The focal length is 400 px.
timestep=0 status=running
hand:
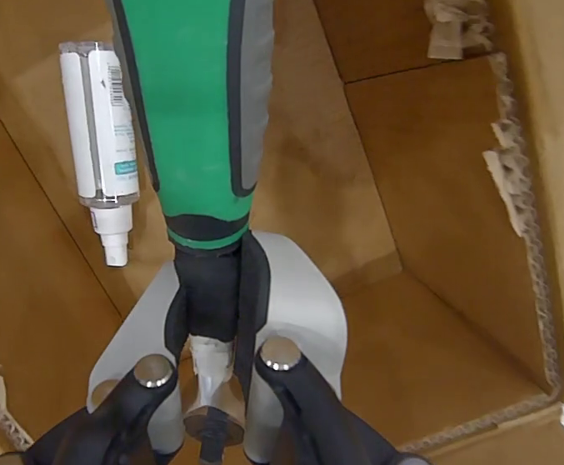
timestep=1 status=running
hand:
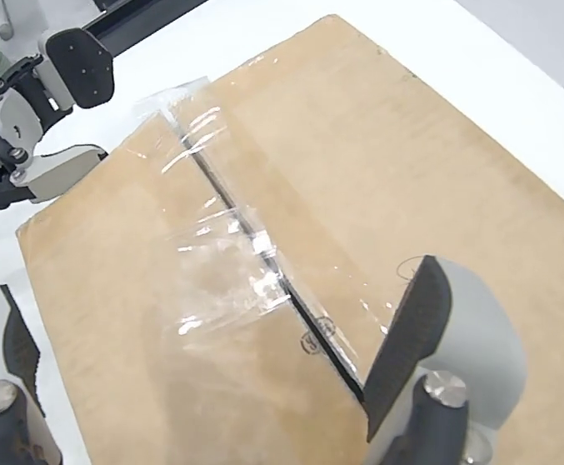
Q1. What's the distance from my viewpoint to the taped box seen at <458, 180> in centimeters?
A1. 19.8 cm

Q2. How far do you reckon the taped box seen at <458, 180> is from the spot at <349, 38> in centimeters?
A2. 10.9 cm

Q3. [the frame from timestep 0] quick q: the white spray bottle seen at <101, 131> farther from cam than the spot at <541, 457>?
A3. yes

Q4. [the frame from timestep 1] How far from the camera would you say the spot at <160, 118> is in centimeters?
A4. 23.0 cm

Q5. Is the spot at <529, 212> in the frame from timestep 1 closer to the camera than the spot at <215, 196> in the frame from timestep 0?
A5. no

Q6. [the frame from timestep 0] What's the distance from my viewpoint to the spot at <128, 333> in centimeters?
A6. 9.4 cm

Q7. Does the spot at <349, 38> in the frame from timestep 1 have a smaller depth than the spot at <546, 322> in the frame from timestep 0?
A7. no

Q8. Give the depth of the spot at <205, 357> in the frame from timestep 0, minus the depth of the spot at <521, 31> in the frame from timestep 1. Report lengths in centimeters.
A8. -113.2 cm

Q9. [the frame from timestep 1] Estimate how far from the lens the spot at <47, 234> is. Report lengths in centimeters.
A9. 21.9 cm

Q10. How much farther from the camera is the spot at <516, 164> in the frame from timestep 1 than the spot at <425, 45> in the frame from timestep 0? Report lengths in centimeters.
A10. 2.9 cm

